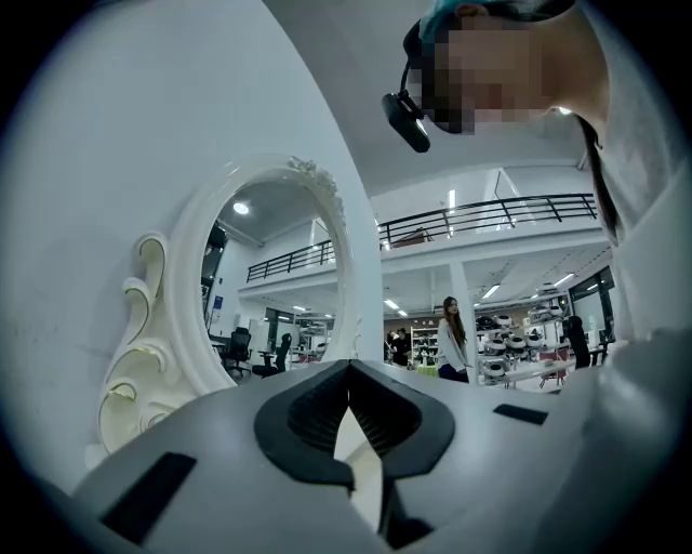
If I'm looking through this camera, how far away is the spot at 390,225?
393.3 cm or so.

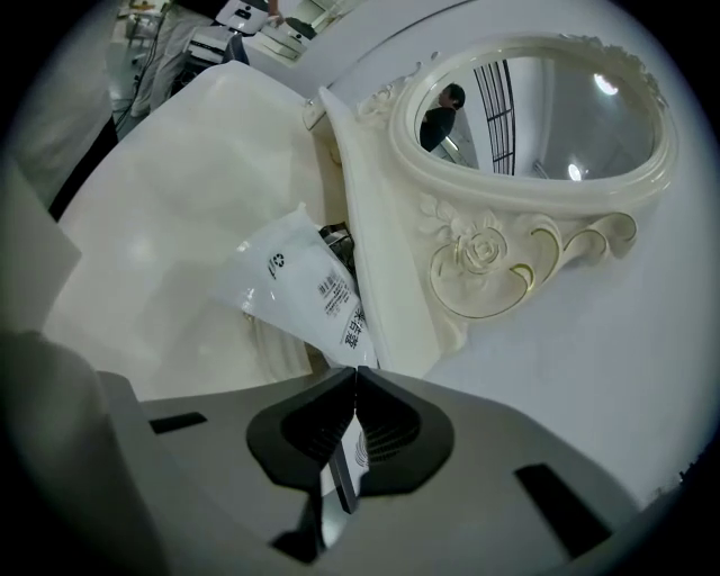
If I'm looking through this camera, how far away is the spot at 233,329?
12.9 cm or so.

